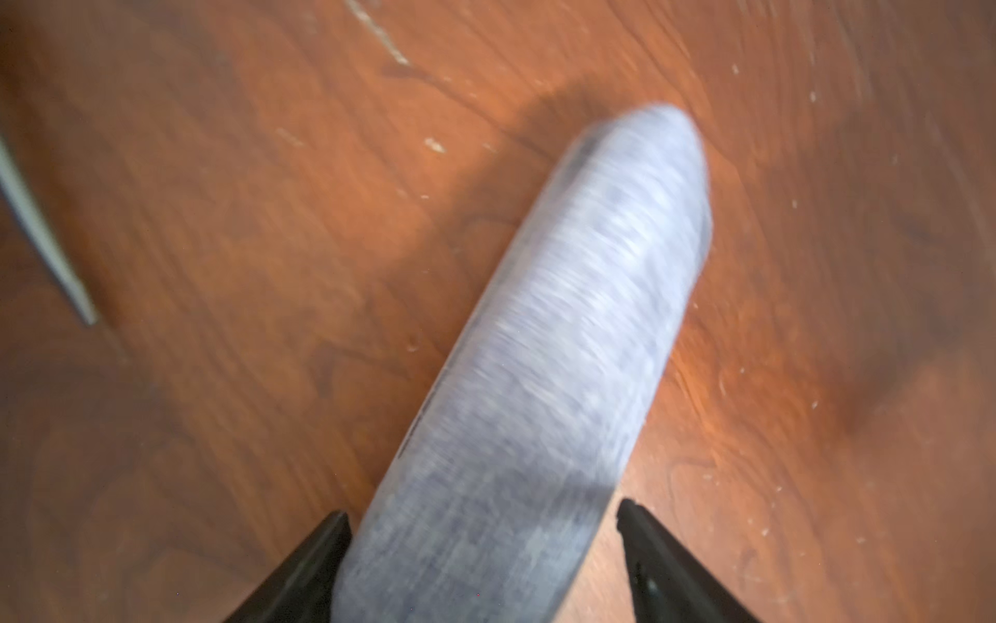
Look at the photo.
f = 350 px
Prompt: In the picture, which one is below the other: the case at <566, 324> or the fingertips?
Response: In the picture, the fingertips are below the case at <566, 324>.

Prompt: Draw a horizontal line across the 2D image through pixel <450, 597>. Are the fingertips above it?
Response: Yes.

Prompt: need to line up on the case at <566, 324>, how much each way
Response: Shift 0.7 inches to the right and 1.8 inches up.

